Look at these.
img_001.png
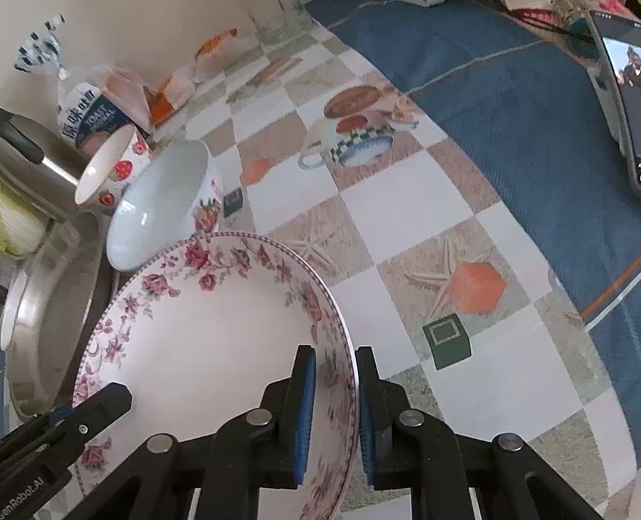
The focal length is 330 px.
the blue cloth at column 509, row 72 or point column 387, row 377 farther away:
the blue cloth at column 509, row 72
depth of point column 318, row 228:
21 centimeters
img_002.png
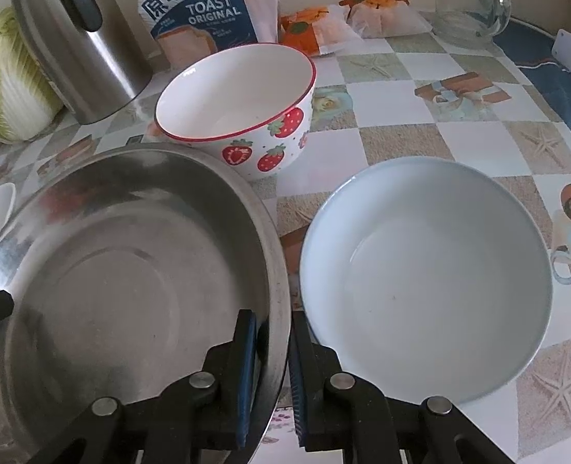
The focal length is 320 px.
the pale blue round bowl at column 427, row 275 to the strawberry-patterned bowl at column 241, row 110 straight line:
19 centimeters
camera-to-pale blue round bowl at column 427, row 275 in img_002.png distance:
15 centimeters
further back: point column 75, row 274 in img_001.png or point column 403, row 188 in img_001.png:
point column 75, row 274 in img_001.png
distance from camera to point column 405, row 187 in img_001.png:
20 centimeters
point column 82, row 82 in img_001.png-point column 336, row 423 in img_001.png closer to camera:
point column 336, row 423 in img_001.png
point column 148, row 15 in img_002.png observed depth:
25 centimeters
